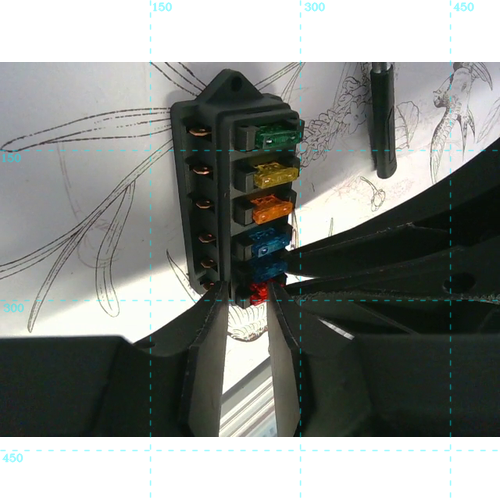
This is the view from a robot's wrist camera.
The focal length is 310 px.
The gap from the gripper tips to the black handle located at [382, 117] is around 13.9 cm.
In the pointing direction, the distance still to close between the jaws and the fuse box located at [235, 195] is 1.3 cm.
